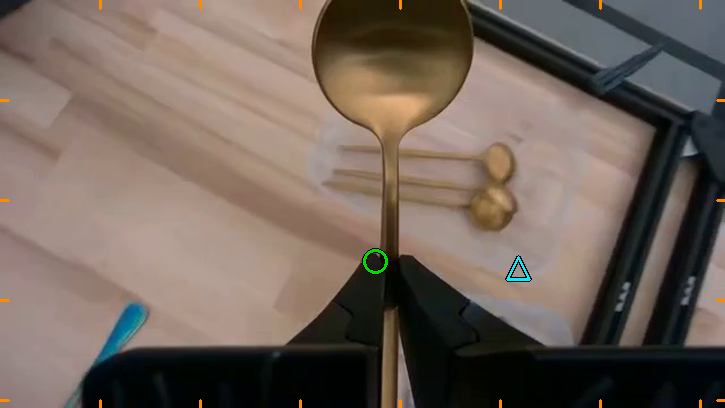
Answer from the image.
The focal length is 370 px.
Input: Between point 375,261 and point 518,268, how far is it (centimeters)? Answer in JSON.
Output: {"value_cm": 29.2}
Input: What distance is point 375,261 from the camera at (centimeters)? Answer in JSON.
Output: {"value_cm": 10.0}
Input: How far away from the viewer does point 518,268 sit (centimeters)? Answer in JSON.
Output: {"value_cm": 34.8}
